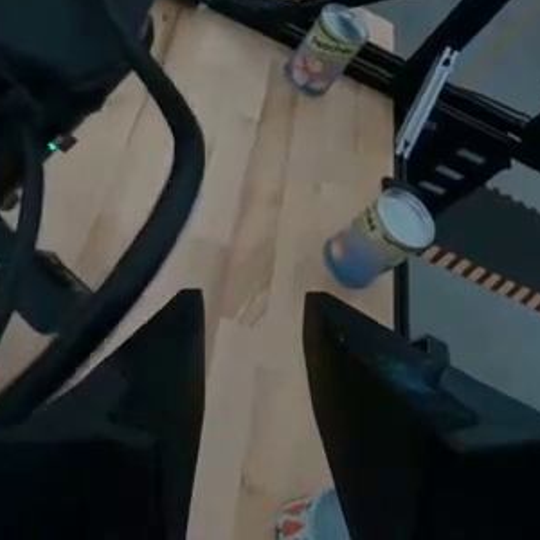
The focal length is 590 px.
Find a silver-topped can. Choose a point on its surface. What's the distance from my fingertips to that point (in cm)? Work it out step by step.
Where the fingertips would meet: pixel (263, 323), depth ~ 11.0 cm
Silver-topped can: pixel (391, 231), depth ~ 56.6 cm
Forward = object depth - fingertip depth = 56.6 - 11.0 = 45.6 cm
Right of the fingertips ~ 16.7 cm
Down from the fingertips ~ -0.9 cm
Total distance = sqrt(forward**2 + right**2 + down**2) = sqrt(45.6**2 + 16.7**2 + (-0.9)**2) = 48.6 cm
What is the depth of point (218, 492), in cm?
47.3
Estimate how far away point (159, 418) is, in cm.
6.1
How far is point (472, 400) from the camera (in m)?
0.066
